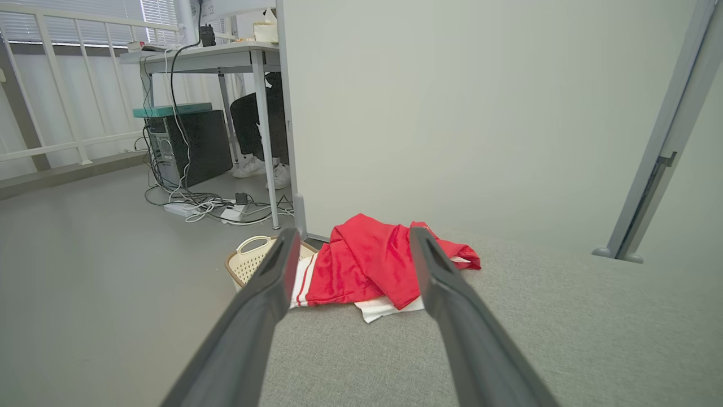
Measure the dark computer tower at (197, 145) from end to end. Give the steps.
True size ≈ 45.6 cm
Endpoints: (154, 155), (227, 140)
Size in pixels = √((227 - 154)² + (155 - 140)²) = 75 px
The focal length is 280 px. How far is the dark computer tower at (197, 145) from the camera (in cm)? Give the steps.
Distance = focal length · true size / size in pixels = 280 · 45.6 / 75 = 170.2 cm
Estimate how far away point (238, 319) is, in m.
0.069
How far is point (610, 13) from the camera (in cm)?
54.7
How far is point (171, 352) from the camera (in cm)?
74.2
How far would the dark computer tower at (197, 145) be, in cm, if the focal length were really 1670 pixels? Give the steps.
Distance = focal length · true size / size in pixels = 1670 · 45.6 / 75 = 1015.4 cm
